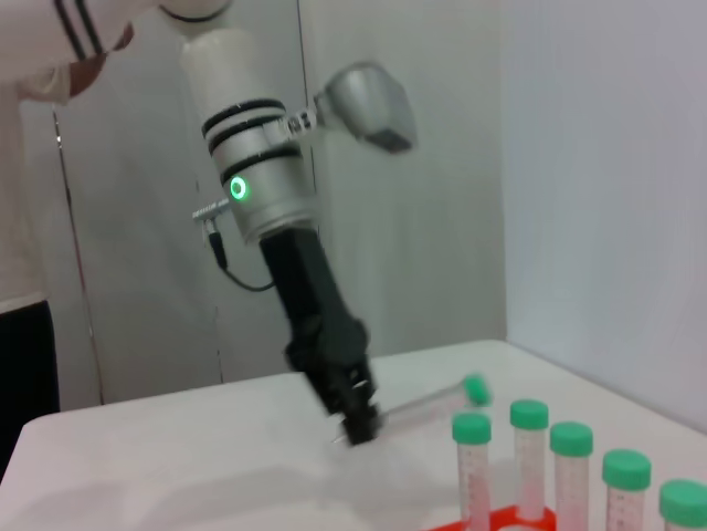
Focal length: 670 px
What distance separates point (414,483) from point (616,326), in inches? I get 13.5in.
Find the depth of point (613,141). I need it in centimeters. 78.6cm from the camera.
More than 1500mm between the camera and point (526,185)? No
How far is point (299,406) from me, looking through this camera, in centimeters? It's 84.1cm away.
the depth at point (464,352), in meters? I'd estimate 1.034m.
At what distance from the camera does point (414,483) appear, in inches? I'd estimate 25.2in.
